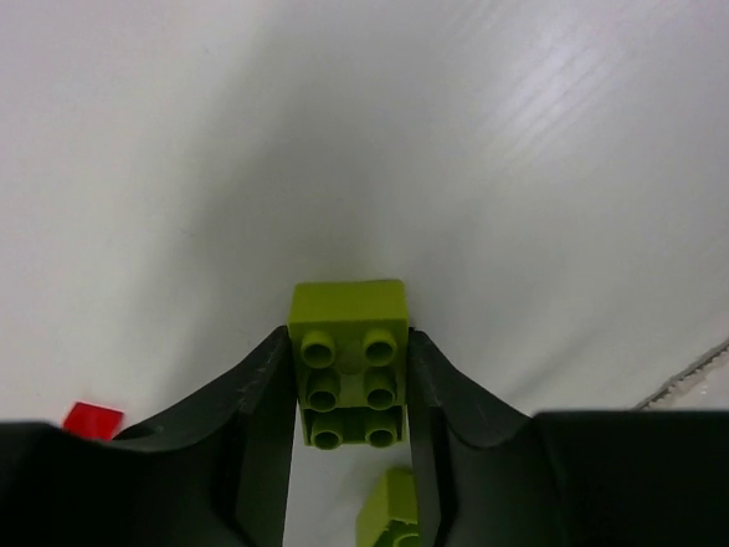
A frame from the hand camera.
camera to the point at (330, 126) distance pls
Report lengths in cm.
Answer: Approximately 12.0 cm.
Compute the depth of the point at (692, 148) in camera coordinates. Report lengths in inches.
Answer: It's 4.9 in away.
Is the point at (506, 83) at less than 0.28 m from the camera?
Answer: Yes
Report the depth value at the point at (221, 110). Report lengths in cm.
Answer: Somewhere near 11.7 cm.
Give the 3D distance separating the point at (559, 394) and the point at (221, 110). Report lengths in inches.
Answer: It comes to 5.5 in.
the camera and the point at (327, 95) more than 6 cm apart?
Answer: Yes
